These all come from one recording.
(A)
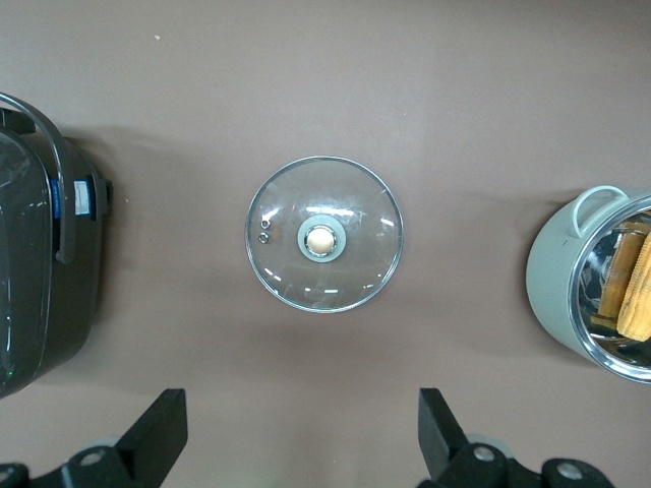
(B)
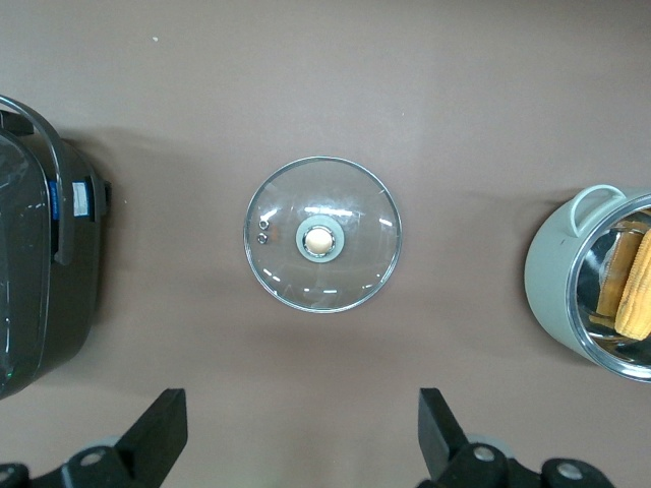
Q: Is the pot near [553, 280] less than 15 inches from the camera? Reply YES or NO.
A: NO
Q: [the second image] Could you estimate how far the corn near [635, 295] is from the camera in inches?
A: 19.2 inches
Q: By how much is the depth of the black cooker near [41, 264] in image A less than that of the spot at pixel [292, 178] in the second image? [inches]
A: 5.0 inches
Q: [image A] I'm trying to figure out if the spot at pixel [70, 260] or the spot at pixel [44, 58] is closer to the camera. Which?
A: The spot at pixel [70, 260]
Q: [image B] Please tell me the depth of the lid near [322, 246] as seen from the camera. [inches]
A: 21.8 inches
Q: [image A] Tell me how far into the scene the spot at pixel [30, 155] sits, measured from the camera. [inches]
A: 17.8 inches
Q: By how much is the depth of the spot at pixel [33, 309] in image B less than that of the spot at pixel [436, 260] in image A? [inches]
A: 5.2 inches
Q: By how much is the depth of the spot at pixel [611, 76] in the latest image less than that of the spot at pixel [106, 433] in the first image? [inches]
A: 3.7 inches
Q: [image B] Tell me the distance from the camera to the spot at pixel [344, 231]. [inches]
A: 23.7 inches
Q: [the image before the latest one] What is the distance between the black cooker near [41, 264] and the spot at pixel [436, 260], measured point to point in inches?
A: 20.7 inches
